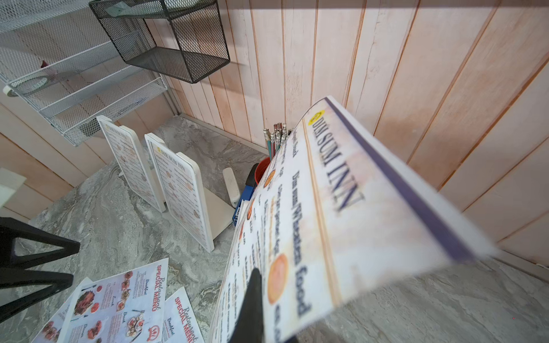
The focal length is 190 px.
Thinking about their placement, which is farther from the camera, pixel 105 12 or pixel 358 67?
pixel 105 12

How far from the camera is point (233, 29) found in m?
0.447

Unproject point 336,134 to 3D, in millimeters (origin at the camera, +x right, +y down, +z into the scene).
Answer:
(36, -16, 94)

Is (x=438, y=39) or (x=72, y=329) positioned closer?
(x=438, y=39)

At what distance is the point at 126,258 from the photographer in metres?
0.460

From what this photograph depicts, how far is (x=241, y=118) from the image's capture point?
2.080 ft

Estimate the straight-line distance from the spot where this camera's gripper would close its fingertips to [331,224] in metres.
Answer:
0.050

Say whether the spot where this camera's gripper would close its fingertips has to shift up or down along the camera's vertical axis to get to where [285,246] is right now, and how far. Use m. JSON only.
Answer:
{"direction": "up", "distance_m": 0.022}

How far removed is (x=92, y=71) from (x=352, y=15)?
0.724 m

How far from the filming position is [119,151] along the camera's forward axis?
486 mm

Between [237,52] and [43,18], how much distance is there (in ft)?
1.423

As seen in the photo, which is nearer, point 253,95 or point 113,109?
point 253,95

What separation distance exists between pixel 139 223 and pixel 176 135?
0.343m

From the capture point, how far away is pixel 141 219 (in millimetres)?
524

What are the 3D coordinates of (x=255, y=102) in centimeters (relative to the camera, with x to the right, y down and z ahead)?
(-2.3, -17.9, 54.7)

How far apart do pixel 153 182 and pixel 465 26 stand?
0.594 m

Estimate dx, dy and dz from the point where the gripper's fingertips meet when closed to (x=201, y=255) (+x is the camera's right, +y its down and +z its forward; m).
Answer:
(-0.141, 0.132, 0.338)

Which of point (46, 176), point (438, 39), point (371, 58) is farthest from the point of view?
point (46, 176)

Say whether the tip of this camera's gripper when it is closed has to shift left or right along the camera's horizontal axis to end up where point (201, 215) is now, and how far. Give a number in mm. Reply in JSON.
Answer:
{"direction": "left", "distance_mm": 117}

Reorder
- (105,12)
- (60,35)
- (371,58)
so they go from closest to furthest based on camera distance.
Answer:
(371,58) < (105,12) < (60,35)

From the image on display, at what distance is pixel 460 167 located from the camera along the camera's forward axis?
0.323m

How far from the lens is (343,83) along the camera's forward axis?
1.199 ft

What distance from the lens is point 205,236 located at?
393mm

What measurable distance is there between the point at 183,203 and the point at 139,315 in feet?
0.716

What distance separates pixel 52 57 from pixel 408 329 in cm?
99.0

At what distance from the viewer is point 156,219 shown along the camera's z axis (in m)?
0.516

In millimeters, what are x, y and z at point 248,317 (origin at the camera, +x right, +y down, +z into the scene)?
(-5, 46, 64)
